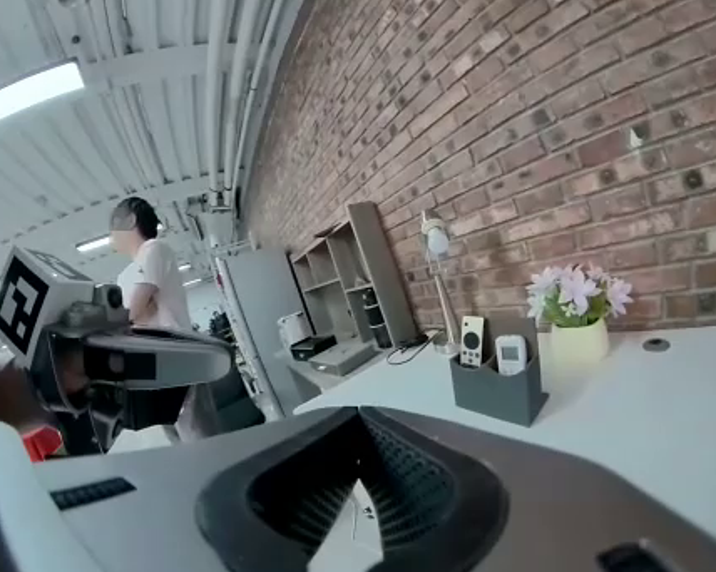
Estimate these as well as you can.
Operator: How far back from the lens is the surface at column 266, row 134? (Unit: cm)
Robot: I'd estimate 185.8 centimetres.
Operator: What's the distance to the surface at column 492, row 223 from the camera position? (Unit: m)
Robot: It's roughly 0.645 metres from the lens.
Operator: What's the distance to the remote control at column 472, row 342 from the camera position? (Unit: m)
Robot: 0.445 metres.
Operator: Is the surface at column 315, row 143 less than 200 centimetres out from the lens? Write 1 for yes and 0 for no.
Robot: 1
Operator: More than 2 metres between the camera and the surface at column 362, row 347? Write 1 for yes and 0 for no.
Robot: 0
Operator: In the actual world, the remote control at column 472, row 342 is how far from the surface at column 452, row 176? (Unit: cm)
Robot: They're about 50.7 centimetres apart.
